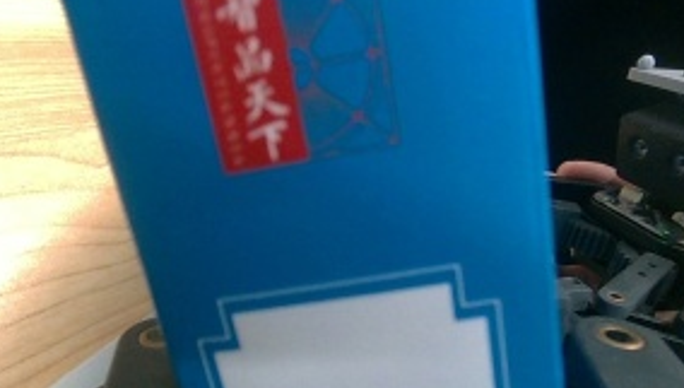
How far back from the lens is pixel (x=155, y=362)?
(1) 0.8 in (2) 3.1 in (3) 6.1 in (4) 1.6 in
(2)
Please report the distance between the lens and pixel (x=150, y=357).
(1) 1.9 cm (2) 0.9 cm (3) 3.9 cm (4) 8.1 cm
(4)
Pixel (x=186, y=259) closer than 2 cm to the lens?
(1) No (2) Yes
(1)
